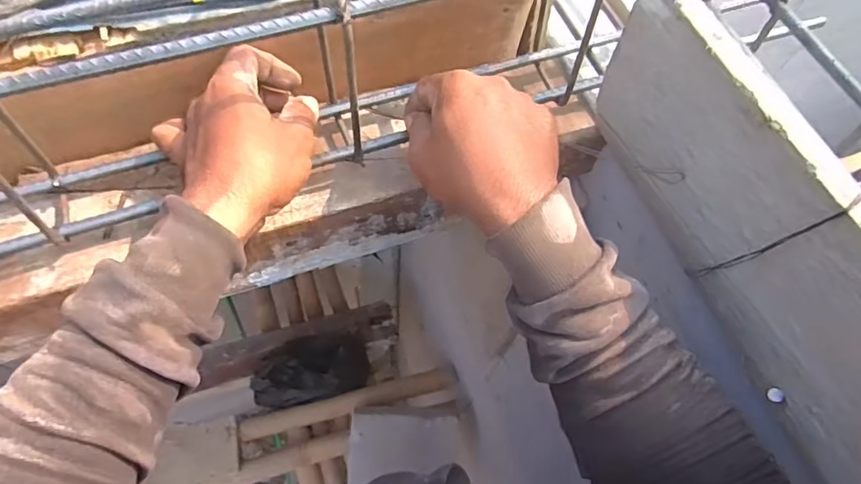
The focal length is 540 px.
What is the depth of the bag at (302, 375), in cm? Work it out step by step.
Opposite edges: (250, 383), (368, 356)
Real span ~ 32.1 cm
Span in the image = sqrt((368 - 250)**2 + (383 - 356)**2) = 121 px
Distance = focal length * real span / span in the image = 540 * 32.1 / 121 = 143.3 cm
